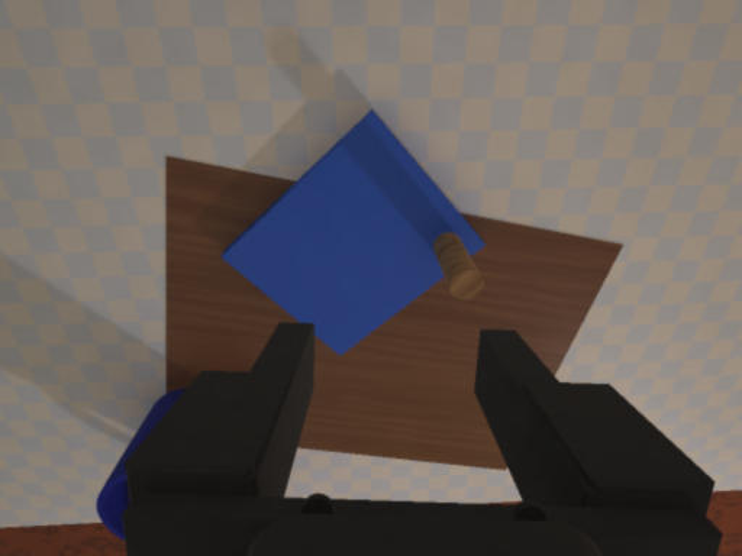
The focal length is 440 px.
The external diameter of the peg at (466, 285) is 1.7 centimeters.
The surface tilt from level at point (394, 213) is 0°.
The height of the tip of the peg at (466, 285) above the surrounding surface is 4.8 centimeters.
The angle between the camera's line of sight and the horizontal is 62°.
